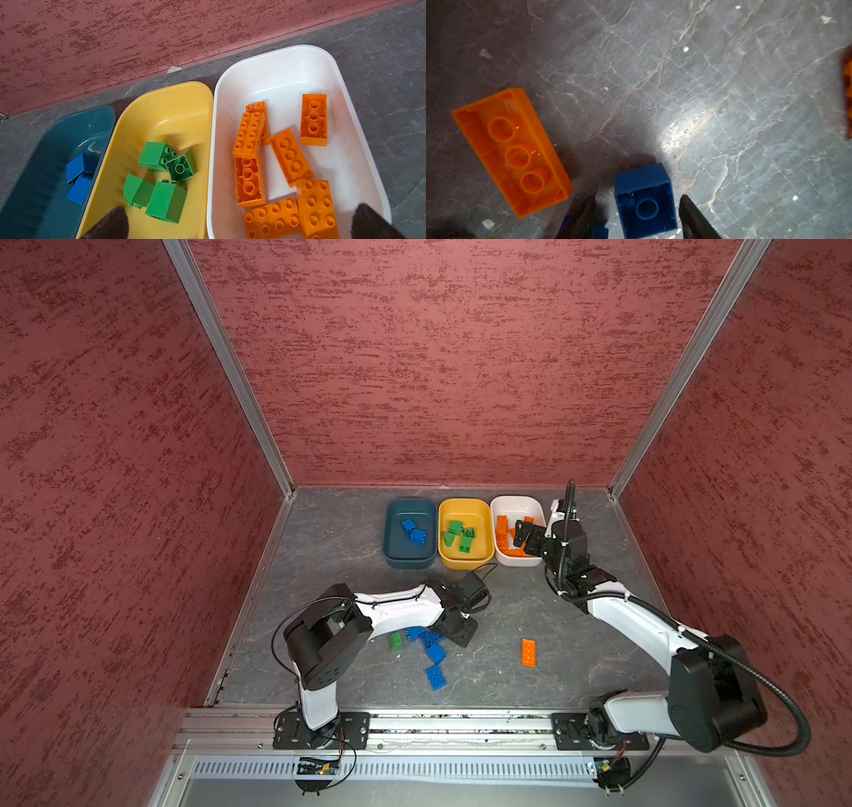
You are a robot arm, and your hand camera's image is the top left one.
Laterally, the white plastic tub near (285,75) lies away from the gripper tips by 78 mm right.
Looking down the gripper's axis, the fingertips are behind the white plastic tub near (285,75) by 261 mm.
